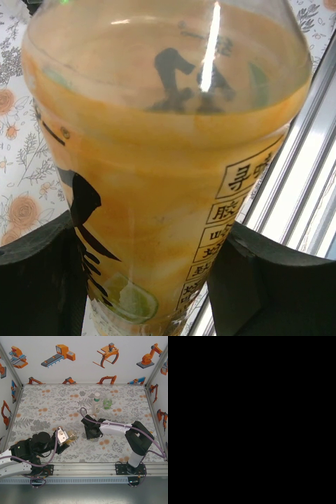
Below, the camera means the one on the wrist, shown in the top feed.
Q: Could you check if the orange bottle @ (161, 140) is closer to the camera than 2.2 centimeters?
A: nope
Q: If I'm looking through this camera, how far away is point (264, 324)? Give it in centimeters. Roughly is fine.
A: ~7 centimeters
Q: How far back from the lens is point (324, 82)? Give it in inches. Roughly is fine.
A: ~14 inches
